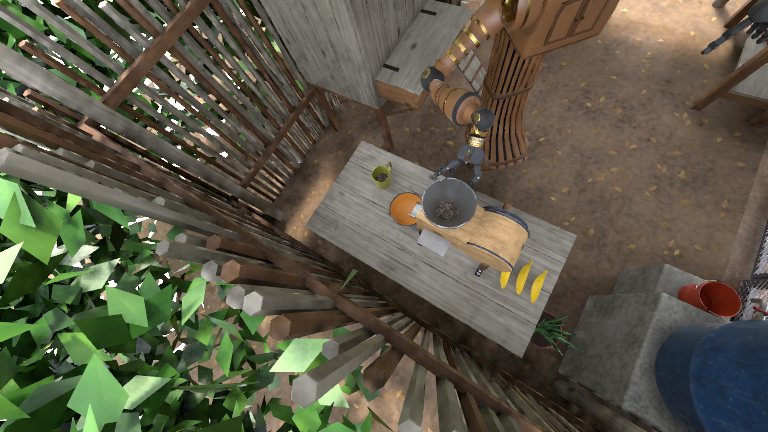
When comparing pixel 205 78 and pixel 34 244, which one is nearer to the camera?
pixel 34 244

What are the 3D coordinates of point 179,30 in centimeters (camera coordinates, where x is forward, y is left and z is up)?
(127.5, 96.7, 87.7)

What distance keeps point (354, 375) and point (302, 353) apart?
0.331 m

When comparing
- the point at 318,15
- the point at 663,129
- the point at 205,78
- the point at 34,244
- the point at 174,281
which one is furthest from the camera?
the point at 663,129

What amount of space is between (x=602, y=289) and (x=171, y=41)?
2.831 m

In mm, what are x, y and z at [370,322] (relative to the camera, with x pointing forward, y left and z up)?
(697, 35, -275)

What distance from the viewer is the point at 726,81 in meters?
1.803

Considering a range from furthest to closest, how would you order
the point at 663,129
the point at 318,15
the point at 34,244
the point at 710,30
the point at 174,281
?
1. the point at 710,30
2. the point at 663,129
3. the point at 174,281
4. the point at 318,15
5. the point at 34,244

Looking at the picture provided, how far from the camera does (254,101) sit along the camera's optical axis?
181.9 centimetres

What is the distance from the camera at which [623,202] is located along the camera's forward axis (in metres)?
1.935

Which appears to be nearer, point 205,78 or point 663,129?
point 205,78

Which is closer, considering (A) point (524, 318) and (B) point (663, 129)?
(A) point (524, 318)

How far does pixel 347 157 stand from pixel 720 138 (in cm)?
281.3

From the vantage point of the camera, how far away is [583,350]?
1553 millimetres

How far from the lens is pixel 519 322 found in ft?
3.674

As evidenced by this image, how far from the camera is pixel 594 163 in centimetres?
205.4

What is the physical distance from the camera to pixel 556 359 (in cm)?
171.9

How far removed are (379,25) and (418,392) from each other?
1597 millimetres

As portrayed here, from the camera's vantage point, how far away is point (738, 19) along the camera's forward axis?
2.122 m

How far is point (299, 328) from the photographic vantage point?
1.553 feet

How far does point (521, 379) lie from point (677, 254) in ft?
4.345

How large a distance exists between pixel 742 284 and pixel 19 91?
4.383 meters

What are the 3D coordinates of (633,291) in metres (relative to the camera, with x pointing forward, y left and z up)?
(1.584, -1.466, -0.444)
